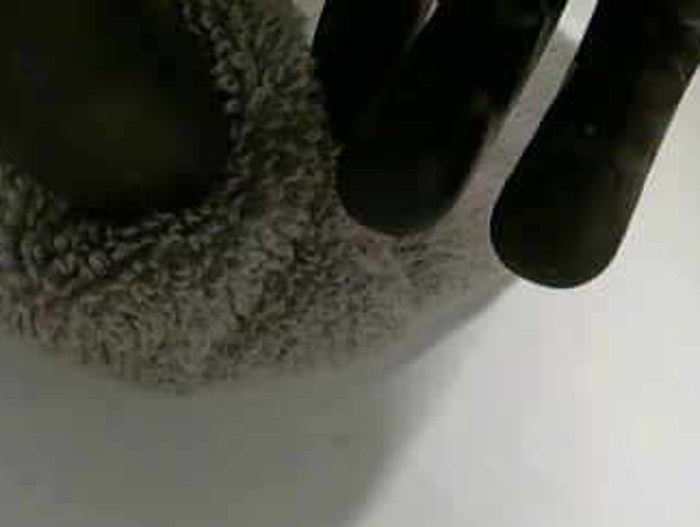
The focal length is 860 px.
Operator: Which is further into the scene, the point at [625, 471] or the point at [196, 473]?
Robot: The point at [625, 471]
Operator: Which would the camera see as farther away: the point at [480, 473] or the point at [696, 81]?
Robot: The point at [696, 81]
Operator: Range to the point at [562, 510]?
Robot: Roughly 18.4 cm
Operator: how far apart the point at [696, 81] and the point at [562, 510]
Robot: Roughly 49.4 cm
